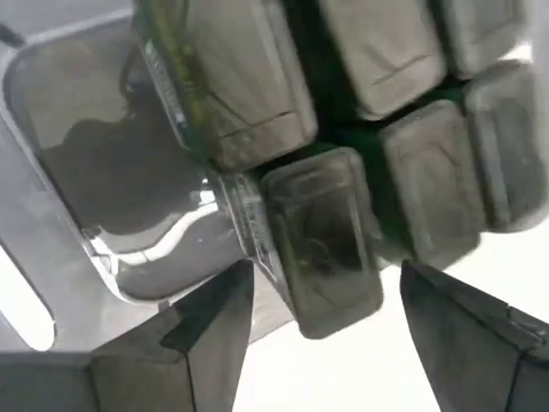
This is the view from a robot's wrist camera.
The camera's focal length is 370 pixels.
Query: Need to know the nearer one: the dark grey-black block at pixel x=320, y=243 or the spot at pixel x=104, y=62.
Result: Should be the dark grey-black block at pixel x=320, y=243.
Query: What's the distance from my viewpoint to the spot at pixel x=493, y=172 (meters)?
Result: Estimated at 0.121 meters.
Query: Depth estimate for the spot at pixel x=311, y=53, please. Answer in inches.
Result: Its depth is about 4.0 inches.
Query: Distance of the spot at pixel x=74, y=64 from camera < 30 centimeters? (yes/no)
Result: yes
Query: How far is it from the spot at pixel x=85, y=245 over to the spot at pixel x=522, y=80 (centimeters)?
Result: Around 18.5 centimeters.
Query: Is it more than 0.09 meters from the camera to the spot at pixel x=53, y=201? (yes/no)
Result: yes
